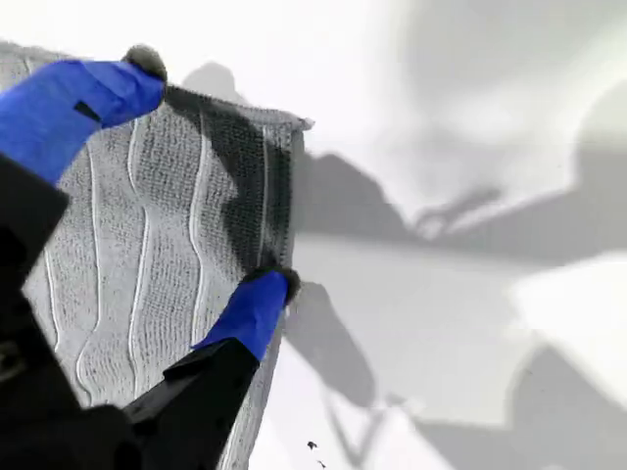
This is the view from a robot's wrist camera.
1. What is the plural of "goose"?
Geese
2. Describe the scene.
A gripper with blue fingers that have dark tips is over a grey, ribbed cloth. The cloth lies on a bright white surface. Several grey shadows fall across the surface.
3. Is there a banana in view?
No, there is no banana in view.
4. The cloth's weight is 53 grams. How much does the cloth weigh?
53 grams
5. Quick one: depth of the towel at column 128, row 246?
Approx. 16.8 centimetres.
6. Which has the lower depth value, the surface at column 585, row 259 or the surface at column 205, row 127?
The surface at column 585, row 259.
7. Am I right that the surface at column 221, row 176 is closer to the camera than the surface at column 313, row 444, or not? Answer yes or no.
Yes.
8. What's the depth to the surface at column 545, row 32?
Approx. 10.5 centimetres.
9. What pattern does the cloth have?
It has pale, slightly wavy raised lines running along it.
